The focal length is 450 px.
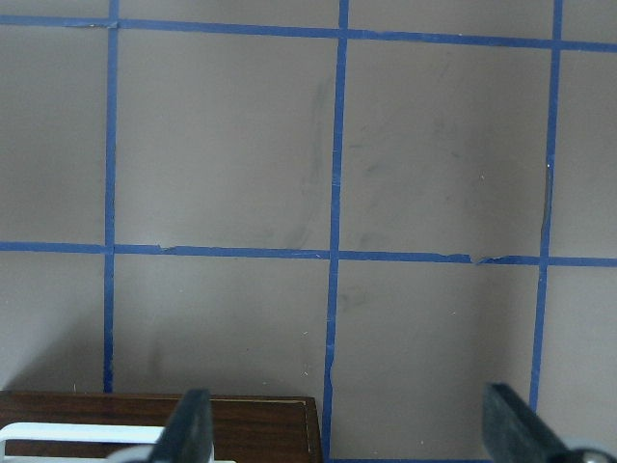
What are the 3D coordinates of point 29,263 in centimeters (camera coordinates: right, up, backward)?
(-30.9, -3.8, -48.2)

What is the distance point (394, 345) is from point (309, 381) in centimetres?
10.4

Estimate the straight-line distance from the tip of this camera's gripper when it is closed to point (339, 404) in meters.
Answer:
0.37

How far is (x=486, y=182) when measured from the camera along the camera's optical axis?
1.631 ft

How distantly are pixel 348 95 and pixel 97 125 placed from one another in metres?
0.27

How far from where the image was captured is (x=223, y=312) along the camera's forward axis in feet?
1.62

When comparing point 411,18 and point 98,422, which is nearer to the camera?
point 98,422

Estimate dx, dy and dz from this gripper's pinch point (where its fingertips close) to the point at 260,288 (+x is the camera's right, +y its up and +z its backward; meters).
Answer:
(-0.070, -0.007, -0.335)

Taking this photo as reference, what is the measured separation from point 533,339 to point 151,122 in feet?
1.61

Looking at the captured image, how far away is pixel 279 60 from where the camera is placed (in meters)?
0.48

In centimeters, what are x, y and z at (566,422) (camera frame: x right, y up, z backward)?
(29.5, -22.7, -51.8)

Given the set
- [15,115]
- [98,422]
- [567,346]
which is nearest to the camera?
[98,422]

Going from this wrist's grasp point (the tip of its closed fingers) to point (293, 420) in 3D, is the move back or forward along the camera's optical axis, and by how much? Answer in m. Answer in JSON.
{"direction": "forward", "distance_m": 0.287}

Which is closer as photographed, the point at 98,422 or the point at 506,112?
the point at 98,422

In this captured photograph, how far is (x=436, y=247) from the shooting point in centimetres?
49.9

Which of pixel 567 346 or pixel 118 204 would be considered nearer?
pixel 118 204

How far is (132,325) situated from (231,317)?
0.11m

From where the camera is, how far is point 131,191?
0.48 meters

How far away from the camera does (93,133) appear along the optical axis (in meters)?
0.47

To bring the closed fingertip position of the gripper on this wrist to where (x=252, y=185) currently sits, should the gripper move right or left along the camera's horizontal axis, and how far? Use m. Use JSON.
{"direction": "left", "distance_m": 0.078}

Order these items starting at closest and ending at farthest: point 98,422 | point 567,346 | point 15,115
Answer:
point 98,422, point 15,115, point 567,346

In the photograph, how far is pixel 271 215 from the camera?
0.49 m

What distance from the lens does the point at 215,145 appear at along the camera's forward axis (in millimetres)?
482

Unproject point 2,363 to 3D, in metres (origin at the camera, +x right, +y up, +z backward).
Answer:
(-0.344, -0.148, -0.488)

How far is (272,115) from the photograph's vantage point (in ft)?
1.58

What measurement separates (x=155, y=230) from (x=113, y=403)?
0.19 metres

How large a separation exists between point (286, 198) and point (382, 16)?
22.1cm
